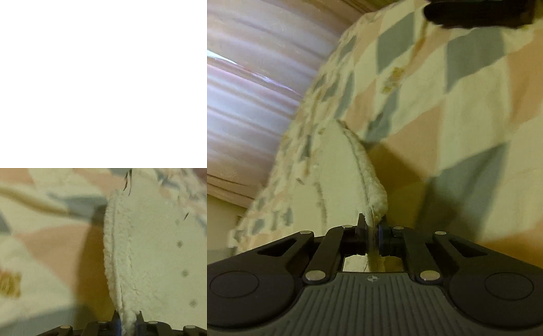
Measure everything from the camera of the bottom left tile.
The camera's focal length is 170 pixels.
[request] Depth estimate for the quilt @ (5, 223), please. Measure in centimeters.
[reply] 20.7 centimeters.
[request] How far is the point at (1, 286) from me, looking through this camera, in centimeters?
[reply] 17.2 centimeters.
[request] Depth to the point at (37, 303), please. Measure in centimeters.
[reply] 18.9 centimeters.
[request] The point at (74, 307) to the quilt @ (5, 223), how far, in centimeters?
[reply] 14.8 centimeters.
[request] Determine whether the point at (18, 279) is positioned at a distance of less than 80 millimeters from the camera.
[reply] No.
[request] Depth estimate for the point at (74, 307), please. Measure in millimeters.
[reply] 208 millimeters.
